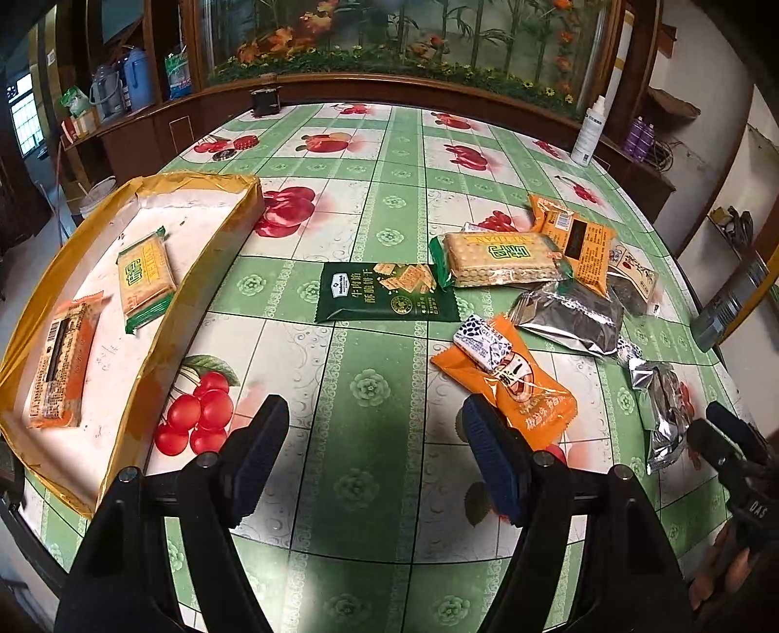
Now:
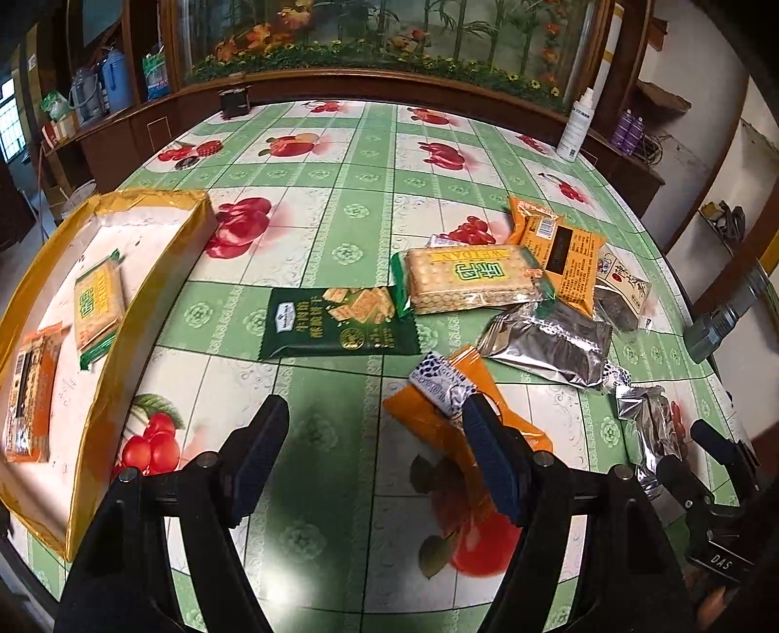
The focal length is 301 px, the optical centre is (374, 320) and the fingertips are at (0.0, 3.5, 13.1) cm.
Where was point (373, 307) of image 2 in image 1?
[418, 280]
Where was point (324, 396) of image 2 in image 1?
[377, 355]
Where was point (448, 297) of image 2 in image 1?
[483, 272]
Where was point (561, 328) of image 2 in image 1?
[579, 303]
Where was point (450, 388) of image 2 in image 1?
[490, 345]
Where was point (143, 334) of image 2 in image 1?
[197, 301]
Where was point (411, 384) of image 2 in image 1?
[454, 344]
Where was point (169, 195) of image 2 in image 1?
[217, 178]
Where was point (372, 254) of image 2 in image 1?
[412, 238]
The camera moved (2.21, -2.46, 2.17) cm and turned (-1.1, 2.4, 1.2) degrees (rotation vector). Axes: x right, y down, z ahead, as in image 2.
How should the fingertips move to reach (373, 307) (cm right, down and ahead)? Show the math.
Same point in image 1: (418, 280)
Lens distortion: small
Corrected for the turn = (418, 280) rotated by (1.1, -2.4, -1.2) degrees = (404, 274)
Disparity in y = 274 − 307 = -33 px
Pixels from centre = 274 − 320 = -46 px
Depth = (focal length × move down − pixels from centre × move ahead) ÷ disparity = (301 × (-2.46) − (-46) × 2.17) ÷ (-33) = (-740.46 − (-99.82)) ÷ (-33) = -640.64 ÷ (-33) = 19.4 cm
Right of the camera = (x − centre x) × depth ÷ focal length = (373 − 374) × 19.4 ÷ 301 = -0.1 cm
Down from the camera = (y − centre y) × depth ÷ focal length = (307 − 320) × 19.4 ÷ 301 = -0.8 cm
From the fingertips = (right, down, depth) − fingertips = (-0.1, -0.8, 19.4) − (0.0, 3.5, 13.1) = (-0.1, -4.3, 6.3) cm
Between the fingers? no
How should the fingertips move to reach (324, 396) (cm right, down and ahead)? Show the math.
Same point in image 1: (377, 355)
Lens distortion: small
Corrected for the turn = (377, 355) rotated by (1.1, -2.4, -1.2) degrees = (365, 349)
Disparity in y = 349 − 396 = -47 px
Pixels from centre = 349 − 320 = 29 px
Depth = (focal length × move down − pixels from centre × move ahead) ÷ disparity = (301 × (-2.46) − 29 × 2.17) ÷ (-47) = (-740.46 − 62.93) ÷ (-47) = -803.39 ÷ (-47) = 17.1 cm
Right of the camera ≈ -2.9 cm
Down from the camera ≈ 4.5 cm
From the fingertips = (right, down, depth) − fingertips = (-2.9, 4.5, 17.1) − (0.0, 3.5, 13.1) = (-2.9, 1.0, 4.0) cm
Between the fingers? no
